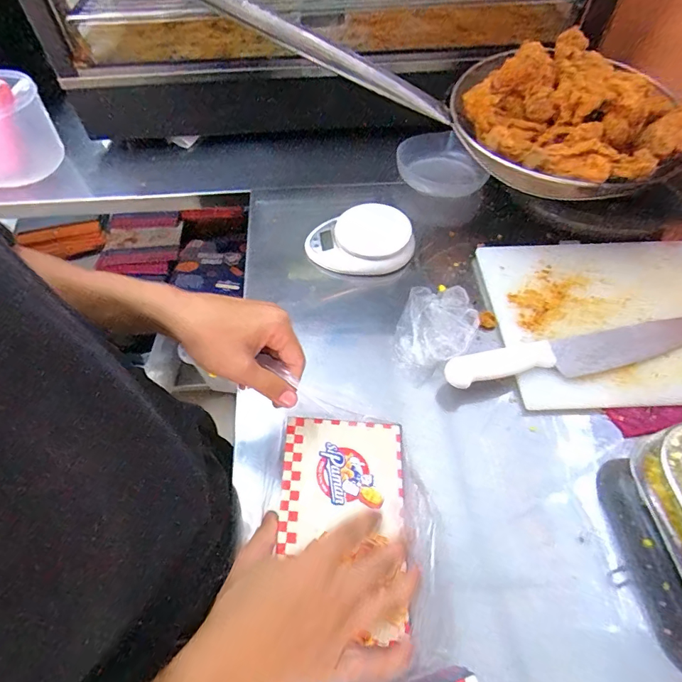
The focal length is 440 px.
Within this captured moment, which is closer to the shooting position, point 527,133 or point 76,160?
point 527,133

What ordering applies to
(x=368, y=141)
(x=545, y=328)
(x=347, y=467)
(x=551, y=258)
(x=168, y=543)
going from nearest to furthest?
(x=168, y=543), (x=347, y=467), (x=545, y=328), (x=551, y=258), (x=368, y=141)

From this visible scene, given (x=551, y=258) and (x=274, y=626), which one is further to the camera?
(x=551, y=258)

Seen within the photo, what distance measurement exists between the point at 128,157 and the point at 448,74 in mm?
602

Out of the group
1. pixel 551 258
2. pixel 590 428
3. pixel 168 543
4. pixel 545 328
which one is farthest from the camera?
pixel 551 258

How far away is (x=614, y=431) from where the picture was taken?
0.489m

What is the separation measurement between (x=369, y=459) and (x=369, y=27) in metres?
0.763

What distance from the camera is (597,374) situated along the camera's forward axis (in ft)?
1.680

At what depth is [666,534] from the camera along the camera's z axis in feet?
1.348

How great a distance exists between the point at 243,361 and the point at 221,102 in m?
0.622

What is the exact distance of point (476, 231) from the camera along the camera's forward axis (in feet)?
2.412

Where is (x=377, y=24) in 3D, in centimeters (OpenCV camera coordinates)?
(6.5, -56.7, 76.9)

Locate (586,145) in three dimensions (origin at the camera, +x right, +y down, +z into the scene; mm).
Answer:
(298, -239, 535)

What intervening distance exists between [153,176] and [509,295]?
0.696 m

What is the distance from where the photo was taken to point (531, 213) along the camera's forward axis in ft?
2.166

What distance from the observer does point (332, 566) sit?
1.049ft

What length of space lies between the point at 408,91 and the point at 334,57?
113 millimetres

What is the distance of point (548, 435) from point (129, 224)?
1.047 m

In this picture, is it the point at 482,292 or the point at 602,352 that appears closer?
the point at 602,352

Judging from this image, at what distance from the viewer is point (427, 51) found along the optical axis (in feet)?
2.281

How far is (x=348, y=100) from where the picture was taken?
29.72 inches

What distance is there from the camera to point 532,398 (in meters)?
0.507

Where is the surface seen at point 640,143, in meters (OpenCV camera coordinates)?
(0.363, -0.241, 0.535)
